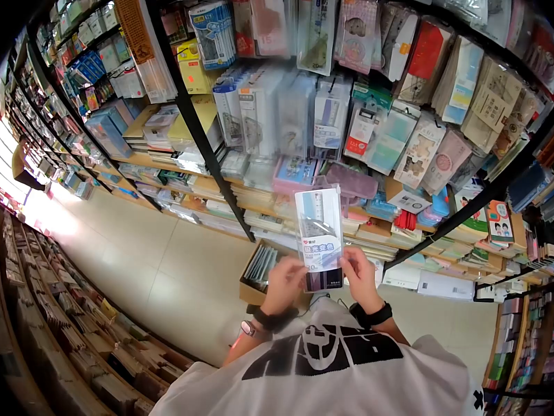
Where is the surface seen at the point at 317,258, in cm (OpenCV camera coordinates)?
(7.7, 9.7, 39.6)

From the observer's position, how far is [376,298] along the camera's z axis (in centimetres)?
35.4

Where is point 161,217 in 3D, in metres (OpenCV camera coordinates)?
(-0.999, 0.067, 1.662)

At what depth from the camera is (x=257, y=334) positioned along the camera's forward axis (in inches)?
14.15

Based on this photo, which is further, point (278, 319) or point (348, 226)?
point (348, 226)

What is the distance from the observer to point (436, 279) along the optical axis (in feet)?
3.863

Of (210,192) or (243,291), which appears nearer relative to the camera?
(210,192)

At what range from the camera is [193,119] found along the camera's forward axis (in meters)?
0.567

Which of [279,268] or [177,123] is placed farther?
[177,123]

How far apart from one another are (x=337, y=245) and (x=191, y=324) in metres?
1.207

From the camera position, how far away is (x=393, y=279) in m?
1.210

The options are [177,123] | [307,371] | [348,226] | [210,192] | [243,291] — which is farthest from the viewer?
[243,291]

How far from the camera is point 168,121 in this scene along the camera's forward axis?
76.1 cm

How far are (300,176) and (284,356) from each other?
0.562 metres

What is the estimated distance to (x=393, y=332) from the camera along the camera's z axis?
309 mm

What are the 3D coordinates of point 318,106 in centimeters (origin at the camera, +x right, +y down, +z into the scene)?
(10.2, -25.5, 48.9)

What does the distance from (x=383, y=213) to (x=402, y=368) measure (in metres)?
0.584

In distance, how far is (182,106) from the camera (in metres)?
0.517

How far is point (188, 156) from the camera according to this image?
2.571 feet

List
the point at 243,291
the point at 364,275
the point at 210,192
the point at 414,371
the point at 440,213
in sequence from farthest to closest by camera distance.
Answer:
the point at 243,291, the point at 210,192, the point at 440,213, the point at 364,275, the point at 414,371

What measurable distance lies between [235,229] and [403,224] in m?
1.025

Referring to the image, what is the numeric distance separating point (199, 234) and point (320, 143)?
1291 mm

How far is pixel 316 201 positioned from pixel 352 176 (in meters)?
0.370
